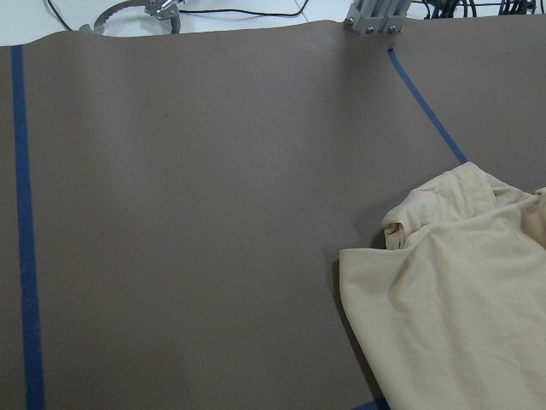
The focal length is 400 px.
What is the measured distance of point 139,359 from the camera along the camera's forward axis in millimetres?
256

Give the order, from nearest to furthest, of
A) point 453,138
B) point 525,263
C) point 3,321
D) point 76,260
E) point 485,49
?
point 3,321, point 76,260, point 525,263, point 453,138, point 485,49

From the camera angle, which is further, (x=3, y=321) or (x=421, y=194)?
(x=421, y=194)

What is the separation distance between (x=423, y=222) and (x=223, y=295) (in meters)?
0.179

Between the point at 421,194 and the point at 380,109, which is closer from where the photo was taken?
the point at 421,194

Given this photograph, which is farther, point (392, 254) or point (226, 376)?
point (392, 254)

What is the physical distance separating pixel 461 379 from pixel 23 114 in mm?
406

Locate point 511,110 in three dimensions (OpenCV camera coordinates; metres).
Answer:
(0.279, -0.113, 0.464)

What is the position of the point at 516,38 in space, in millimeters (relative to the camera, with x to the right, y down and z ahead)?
(341, -237, 553)

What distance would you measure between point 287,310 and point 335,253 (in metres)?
0.065

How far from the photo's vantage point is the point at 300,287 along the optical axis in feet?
0.990

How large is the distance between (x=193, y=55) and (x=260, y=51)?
0.075 m

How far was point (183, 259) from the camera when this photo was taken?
298 mm

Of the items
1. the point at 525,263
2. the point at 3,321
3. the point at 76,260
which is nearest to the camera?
the point at 3,321

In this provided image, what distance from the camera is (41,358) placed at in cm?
24.7

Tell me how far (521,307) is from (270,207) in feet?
0.722

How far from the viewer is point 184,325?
27.2 cm

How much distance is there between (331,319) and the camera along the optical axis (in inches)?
11.51

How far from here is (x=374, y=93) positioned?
43.8cm

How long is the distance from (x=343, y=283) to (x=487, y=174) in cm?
19.0

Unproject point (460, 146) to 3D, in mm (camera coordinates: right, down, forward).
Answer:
(196, -64, 416)

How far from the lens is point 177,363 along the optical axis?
0.259 meters

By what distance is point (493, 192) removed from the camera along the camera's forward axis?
1.236ft
